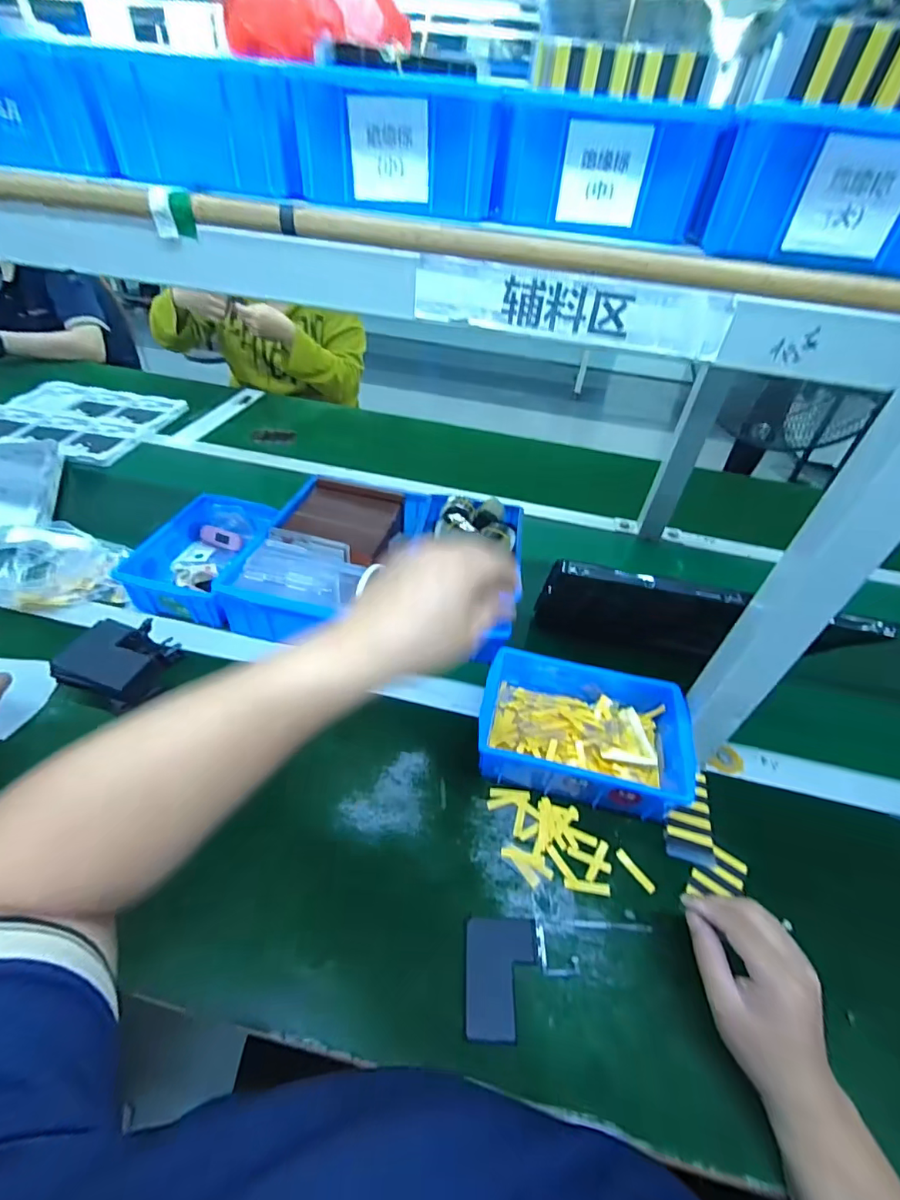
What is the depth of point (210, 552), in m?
0.627
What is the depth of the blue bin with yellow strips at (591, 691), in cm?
51.1
